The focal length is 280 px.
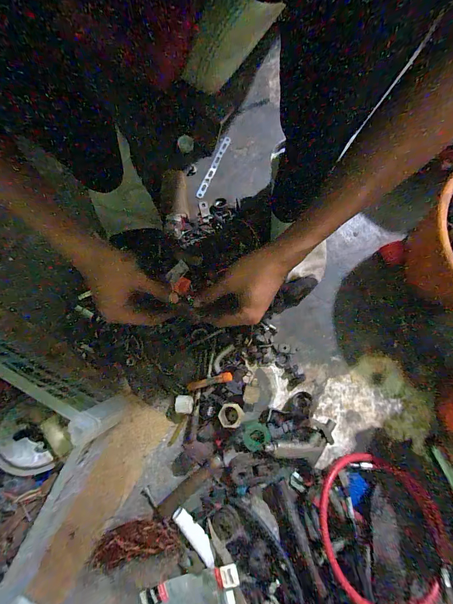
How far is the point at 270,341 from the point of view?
0.48 metres

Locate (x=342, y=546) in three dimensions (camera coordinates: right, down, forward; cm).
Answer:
(16.7, 35.3, 40.3)

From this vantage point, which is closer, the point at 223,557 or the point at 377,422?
the point at 223,557

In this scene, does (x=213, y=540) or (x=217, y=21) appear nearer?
(x=217, y=21)

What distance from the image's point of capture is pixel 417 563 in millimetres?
392

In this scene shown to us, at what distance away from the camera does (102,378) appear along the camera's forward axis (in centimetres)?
45.8

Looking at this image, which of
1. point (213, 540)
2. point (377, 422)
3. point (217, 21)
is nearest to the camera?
point (217, 21)

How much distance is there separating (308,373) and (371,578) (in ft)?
0.90

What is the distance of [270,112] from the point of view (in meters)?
0.57

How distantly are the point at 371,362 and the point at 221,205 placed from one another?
386 mm

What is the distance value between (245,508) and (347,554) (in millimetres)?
151

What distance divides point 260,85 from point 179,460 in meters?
0.72

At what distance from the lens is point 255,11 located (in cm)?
36.5

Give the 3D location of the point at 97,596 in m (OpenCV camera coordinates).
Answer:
(-0.190, 0.433, 0.412)

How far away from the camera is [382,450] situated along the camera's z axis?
44.9 centimetres

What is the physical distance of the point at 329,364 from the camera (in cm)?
48.6

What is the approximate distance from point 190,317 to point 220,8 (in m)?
0.43

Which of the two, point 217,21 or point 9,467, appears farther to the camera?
point 217,21

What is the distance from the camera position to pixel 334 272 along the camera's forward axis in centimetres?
51.8

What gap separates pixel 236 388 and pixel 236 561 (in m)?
0.24

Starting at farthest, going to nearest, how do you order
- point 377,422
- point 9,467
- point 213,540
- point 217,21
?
point 377,422 > point 213,540 > point 217,21 > point 9,467

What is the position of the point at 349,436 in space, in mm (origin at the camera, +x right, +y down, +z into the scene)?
(200, 218, 456)

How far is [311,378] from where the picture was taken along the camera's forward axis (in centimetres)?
47.6
